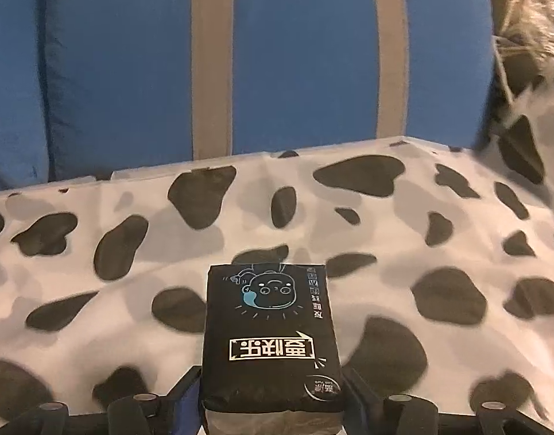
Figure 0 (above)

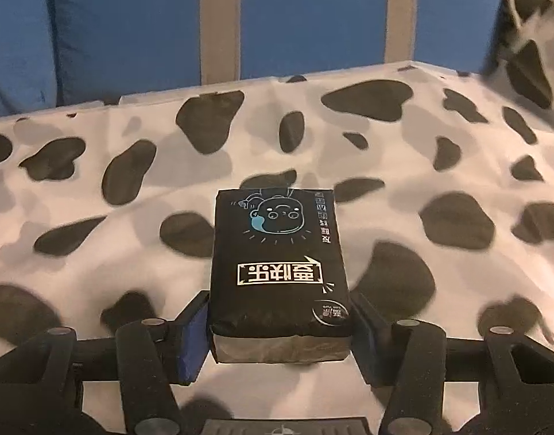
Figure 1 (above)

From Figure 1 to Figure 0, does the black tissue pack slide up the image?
No.
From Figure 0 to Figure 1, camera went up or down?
Down.
